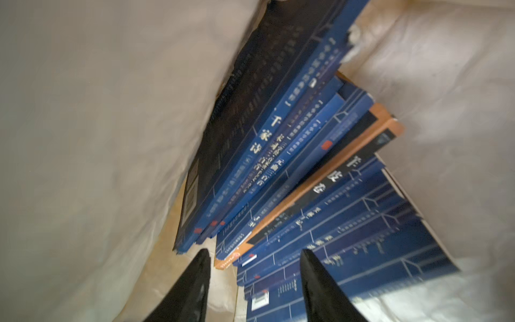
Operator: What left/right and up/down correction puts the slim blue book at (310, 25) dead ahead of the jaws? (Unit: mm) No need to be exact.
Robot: Right 32 millimeters, up 106 millimeters.
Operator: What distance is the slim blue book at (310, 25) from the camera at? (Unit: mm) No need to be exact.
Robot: 109 millimeters.
